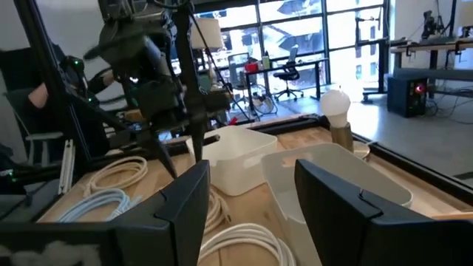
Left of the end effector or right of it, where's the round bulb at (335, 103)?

Easy: right.

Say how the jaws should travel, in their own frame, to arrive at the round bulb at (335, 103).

You'd move 7.3 inches right, 2.2 inches down and 14.3 inches forward.

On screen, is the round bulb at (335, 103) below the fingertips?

No.

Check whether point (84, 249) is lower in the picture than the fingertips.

Yes.

